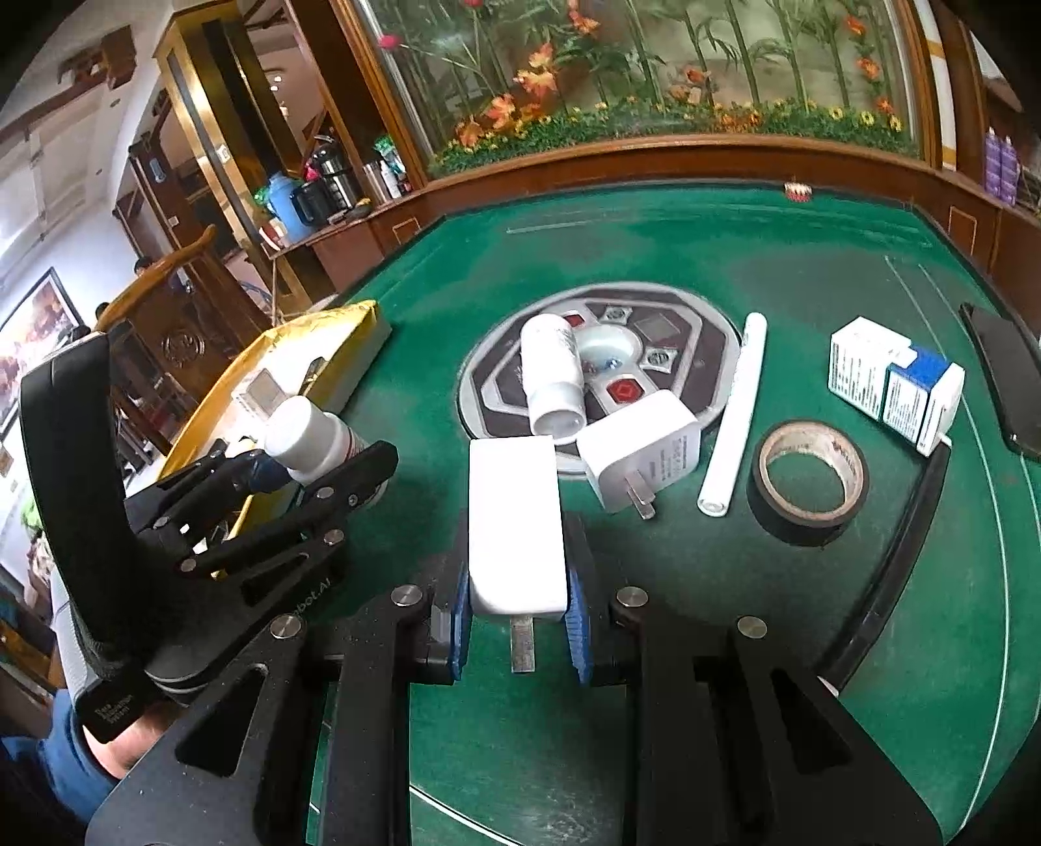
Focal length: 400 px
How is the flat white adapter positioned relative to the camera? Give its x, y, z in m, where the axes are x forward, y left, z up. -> (0.105, 0.000, -0.025)
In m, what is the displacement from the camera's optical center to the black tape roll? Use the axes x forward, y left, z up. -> (0.148, -0.138, -0.026)
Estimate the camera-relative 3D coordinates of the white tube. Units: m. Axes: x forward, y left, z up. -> (0.173, -0.107, 0.004)
